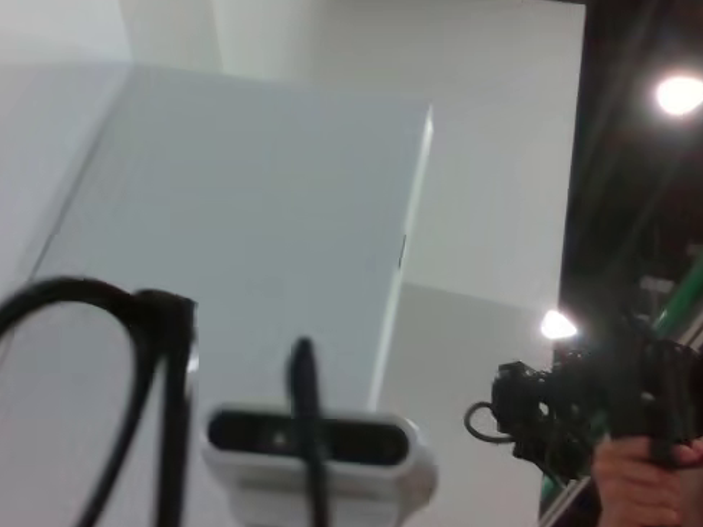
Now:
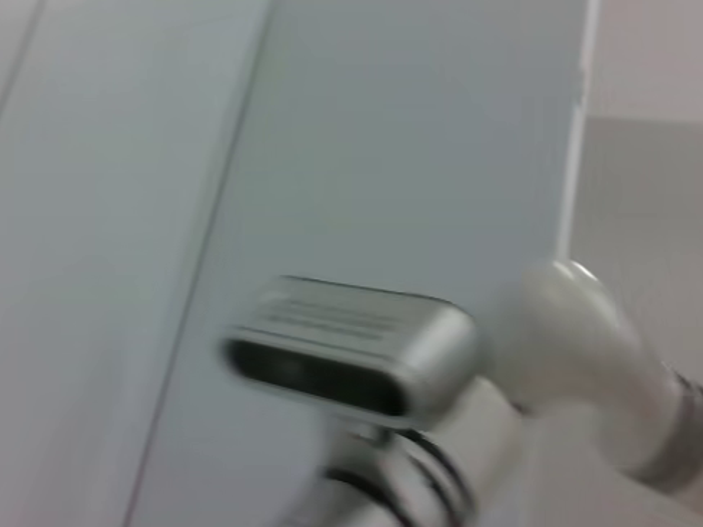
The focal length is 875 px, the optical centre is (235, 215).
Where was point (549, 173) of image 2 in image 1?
[364, 335]
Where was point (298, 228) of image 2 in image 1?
[99, 358]
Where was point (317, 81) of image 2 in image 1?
[143, 203]
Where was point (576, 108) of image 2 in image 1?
[396, 274]
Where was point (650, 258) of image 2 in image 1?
[431, 430]
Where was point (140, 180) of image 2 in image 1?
out of view
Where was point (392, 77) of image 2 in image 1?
[221, 212]
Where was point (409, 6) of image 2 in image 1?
[246, 145]
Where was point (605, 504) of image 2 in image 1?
out of view
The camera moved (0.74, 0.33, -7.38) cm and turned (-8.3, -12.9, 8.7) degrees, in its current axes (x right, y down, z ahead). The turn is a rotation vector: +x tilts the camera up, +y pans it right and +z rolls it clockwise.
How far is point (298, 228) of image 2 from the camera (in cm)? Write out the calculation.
In image 1: (99, 358)
Lens distortion: small
Corrected for the turn = (99, 358) rotated by (8.3, 12.9, -8.7) degrees = (310, 233)
Disparity in x = 310 - 298 = 12 px
Pixels from centre = 310 - 235 = 75 px
Depth = (focal length · move right - pixels from centre · move ahead) / disparity = (875 · 0.74 - 75 · (-7.38)) / 12 = (647.5 - (-553.5)) / 12 = 1201 / 12 = 100.1 cm
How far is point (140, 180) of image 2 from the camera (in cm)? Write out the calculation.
In image 1: out of view, so can't triangulate
Estimated depth ≈ 88.5 cm
